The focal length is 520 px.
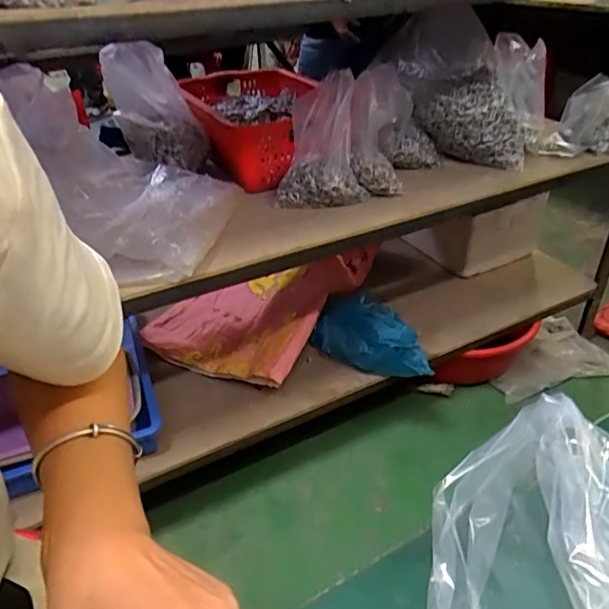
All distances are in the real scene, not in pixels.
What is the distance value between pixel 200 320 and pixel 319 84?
61.4 cm

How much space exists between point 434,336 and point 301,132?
1.857ft

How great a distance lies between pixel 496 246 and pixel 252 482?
0.886m

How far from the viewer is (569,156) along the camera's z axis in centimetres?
107.6

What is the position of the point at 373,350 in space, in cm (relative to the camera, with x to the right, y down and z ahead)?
(14.6, 9.7, 109.5)

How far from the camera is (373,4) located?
620mm

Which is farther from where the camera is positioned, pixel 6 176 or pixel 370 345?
pixel 370 345

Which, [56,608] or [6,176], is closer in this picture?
[6,176]

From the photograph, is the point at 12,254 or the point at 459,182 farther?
the point at 459,182

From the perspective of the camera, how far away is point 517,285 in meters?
1.351

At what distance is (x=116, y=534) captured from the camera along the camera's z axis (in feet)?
0.799

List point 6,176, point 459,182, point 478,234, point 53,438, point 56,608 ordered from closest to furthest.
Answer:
1. point 6,176
2. point 56,608
3. point 53,438
4. point 459,182
5. point 478,234

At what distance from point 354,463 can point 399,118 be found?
785mm

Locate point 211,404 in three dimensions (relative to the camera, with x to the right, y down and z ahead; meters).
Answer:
(-0.198, 0.214, 1.101)

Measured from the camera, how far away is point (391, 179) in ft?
3.191

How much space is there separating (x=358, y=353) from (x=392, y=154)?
429 millimetres

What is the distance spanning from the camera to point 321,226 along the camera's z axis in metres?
0.904

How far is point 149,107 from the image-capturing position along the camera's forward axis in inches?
42.01

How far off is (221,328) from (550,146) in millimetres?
846

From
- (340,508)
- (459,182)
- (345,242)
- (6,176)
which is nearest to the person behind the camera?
(6,176)

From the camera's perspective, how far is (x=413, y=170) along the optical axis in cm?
109.6

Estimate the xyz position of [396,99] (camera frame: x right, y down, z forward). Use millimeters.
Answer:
(178, -398, 1002)

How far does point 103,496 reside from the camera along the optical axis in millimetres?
264
